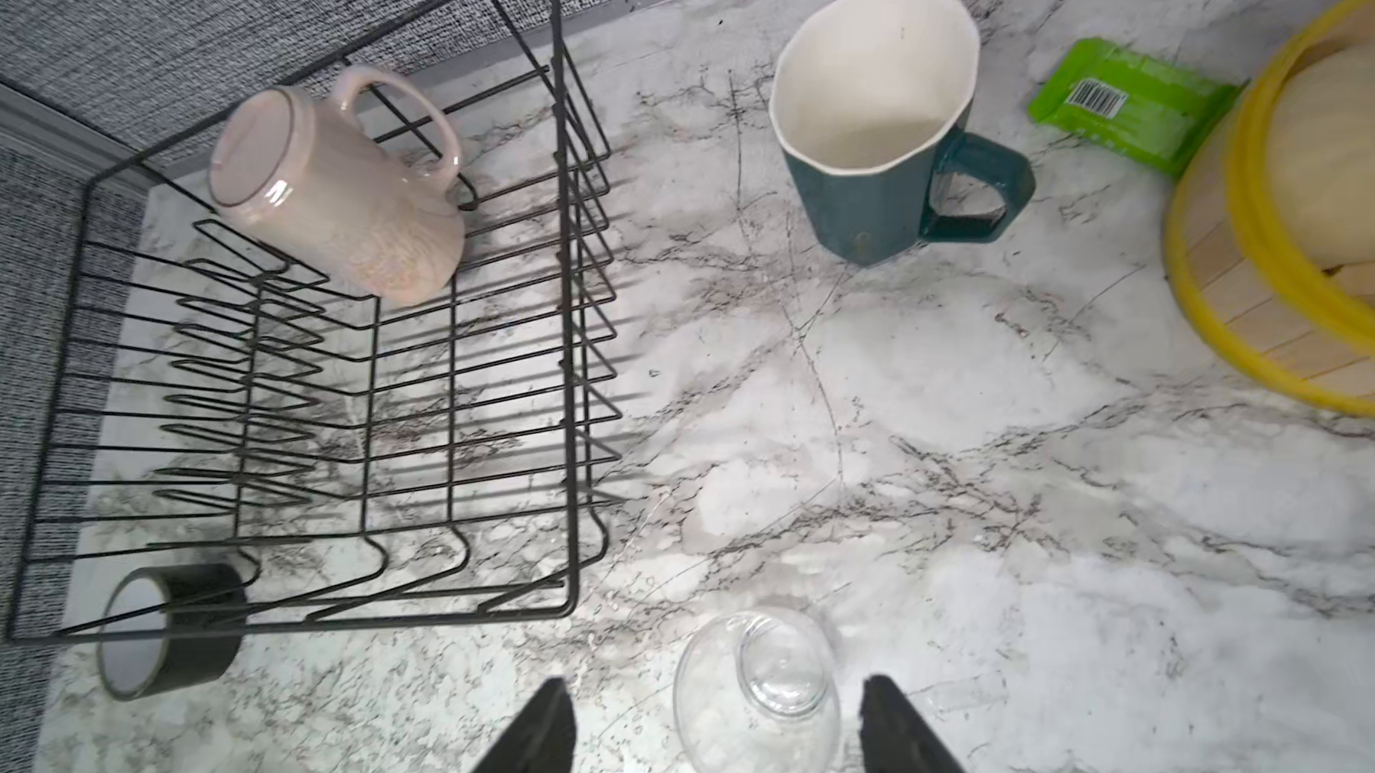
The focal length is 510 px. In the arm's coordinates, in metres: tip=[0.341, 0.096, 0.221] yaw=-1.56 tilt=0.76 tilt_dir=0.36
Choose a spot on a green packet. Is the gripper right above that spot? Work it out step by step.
Green packet: pixel (1129, 102)
Going straight down, the gripper lands at: (832, 609)
Error right in the picture ≈ 0.168 m
Error up in the picture ≈ 0.245 m
Picture right, in the arm's axes = (cos(yaw), sin(yaw)) = (cos(-1.56), sin(-1.56)) = (0.011, -1.000)
Picture up, in the arm's axes = (-sin(yaw), cos(yaw)) = (1.000, 0.011)
Move = error right * picture right + error up * picture up = 0.168 * (0.011, -1.000) + 0.245 * (1.000, 0.011) = (0.247, -0.165) m
Target = tip + move = (0.341, 0.096) + (0.247, -0.165) = (0.588, -0.069) m
Distance to move = sqrt(0.247^2 + (-0.165)^2) = 0.297 m
Lined up (within 0.02 m)? 0.297 >= 0.02, so no
